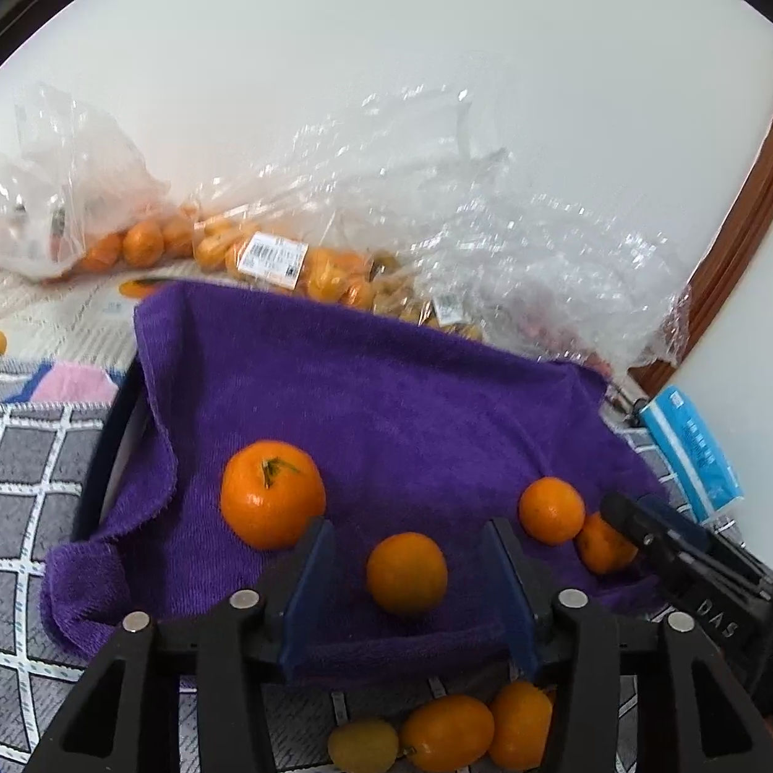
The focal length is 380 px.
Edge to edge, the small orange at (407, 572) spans 32 millimetres.
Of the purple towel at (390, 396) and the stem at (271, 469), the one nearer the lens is the stem.
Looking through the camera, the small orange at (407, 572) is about 134 millimetres away.
